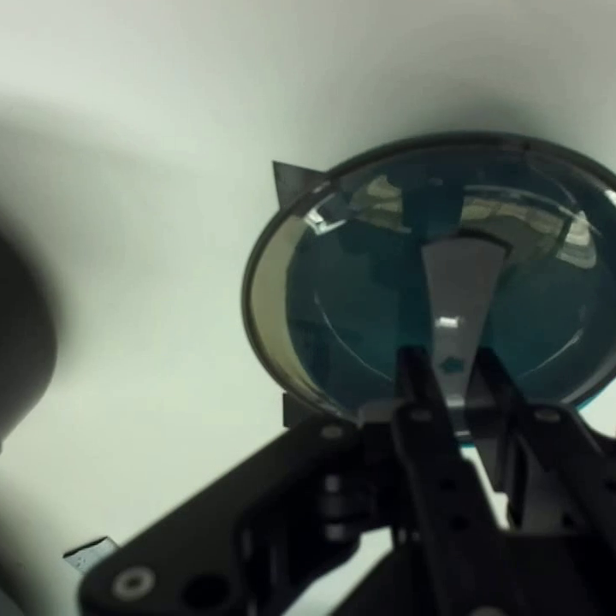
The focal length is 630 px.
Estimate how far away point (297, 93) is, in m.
0.202
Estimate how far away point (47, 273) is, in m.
0.252
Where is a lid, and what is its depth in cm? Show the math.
Location: (479, 228)
Endpoints: (445, 135), (460, 374)
Size in the image = √((460 − 445)² + (374 − 135)²) = 239 px
Real size ≈ 6.2 cm
Depth = focal length × real size / size in the image = 630 × 6.2 / 239 = 16.3 cm
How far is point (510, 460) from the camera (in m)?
0.131
